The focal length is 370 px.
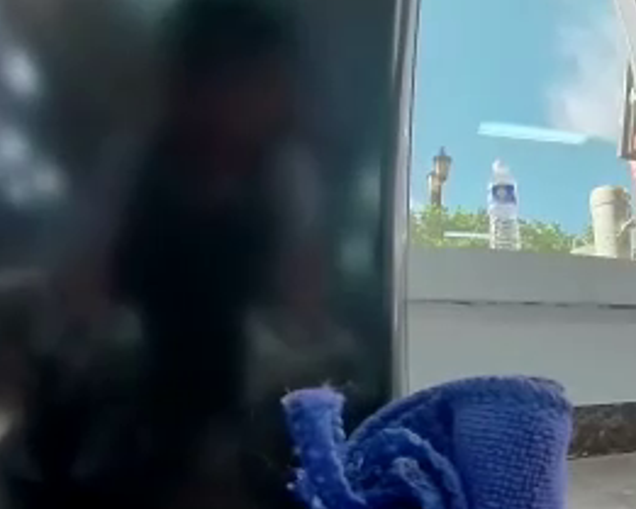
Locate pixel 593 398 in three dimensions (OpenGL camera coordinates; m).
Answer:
(0.483, -0.251, -0.496)

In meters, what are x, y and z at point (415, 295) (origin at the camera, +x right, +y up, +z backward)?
(0.164, -0.069, -0.621)

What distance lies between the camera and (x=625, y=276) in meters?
0.532

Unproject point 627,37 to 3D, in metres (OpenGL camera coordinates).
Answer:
(1.139, 0.995, -1.099)

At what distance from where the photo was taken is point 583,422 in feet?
1.596

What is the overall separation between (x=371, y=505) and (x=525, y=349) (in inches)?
23.50

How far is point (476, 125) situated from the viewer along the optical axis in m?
1.122

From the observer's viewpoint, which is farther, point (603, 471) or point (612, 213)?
point (612, 213)

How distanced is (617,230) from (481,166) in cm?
53.9

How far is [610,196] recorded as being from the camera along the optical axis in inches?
24.43

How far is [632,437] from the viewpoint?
453 millimetres

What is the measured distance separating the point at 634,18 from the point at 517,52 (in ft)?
1.869

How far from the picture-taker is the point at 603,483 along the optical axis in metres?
0.346

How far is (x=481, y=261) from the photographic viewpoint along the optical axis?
23.64 inches

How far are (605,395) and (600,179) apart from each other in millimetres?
849

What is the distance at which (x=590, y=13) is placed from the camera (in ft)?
3.968

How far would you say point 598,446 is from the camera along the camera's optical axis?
1.529 ft

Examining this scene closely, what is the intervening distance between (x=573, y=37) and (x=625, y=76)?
261mm

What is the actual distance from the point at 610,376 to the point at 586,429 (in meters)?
0.116
